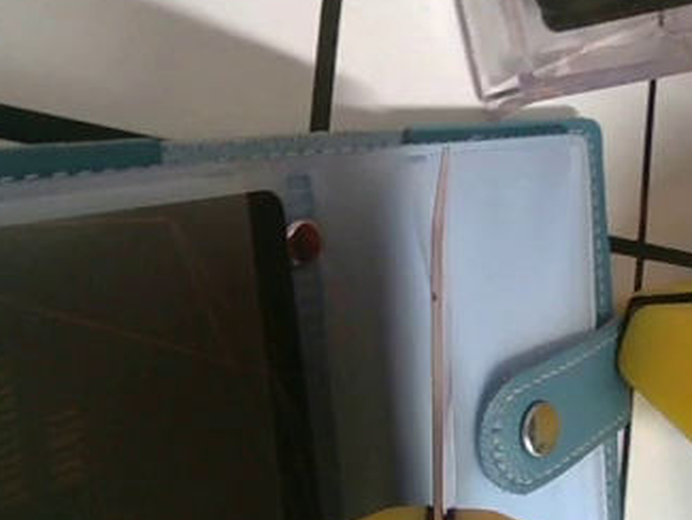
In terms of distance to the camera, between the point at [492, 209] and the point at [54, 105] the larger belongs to the point at [492, 209].
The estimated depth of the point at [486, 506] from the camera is 14.2 cm.
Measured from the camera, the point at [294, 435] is 11.5 cm away.
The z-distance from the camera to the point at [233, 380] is 10.9 cm.
